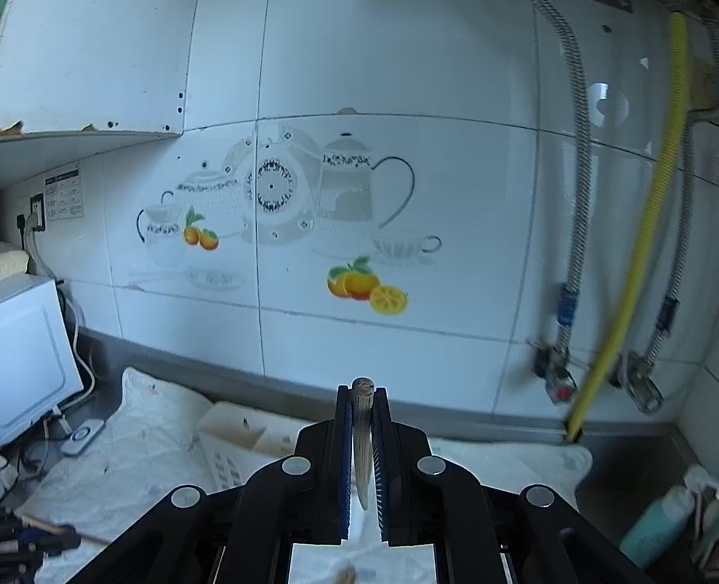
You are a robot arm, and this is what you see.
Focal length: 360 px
does the point at (551, 99) sit closer to the lens than the point at (630, 428) does
(yes/no)
Answer: yes
does the point at (119, 179) sit closer to the lens than the point at (653, 265) does
(yes/no)
Answer: no
distance camera the point at (426, 349)
Measure in metres. Tell me briefly.
Answer: The point at (426, 349) sits 0.435 m from the camera.
How far does the point at (344, 167) lie from the point of view of this shot? Measure in metres. Tell me briefly.
Answer: The estimated depth of the point at (344, 167) from the camera is 0.392 m.
What is the depth value of the point at (603, 62)? Measure in metres. Tell me briefly.
Answer: The point at (603, 62) appears at a camera distance of 0.273 m.
